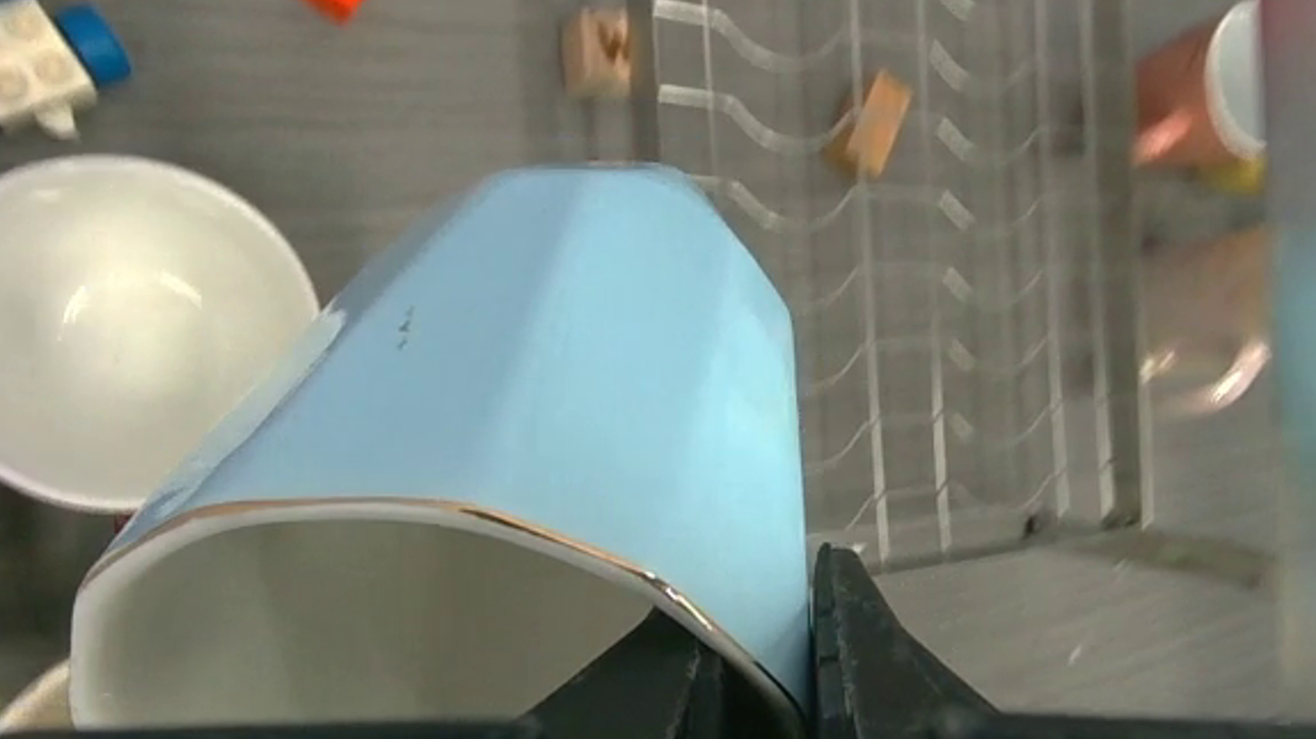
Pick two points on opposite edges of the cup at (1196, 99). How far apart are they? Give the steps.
Actual span ≈ 7.5 cm
Opposite edges: (1193, 29), (1200, 166)
Span in the image = √((1200 - 1193)² + (166 - 29)²) = 137 px
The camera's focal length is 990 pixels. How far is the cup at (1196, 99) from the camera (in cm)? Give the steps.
Distance = focal length × actual span / span in the image = 990 × 7.5 / 137 = 54.2 cm
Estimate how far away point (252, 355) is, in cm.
34.6
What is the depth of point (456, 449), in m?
0.100
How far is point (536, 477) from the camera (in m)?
0.100
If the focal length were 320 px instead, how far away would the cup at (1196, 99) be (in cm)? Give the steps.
Distance = focal length × actual span / span in the image = 320 × 7.5 / 137 = 17.5 cm
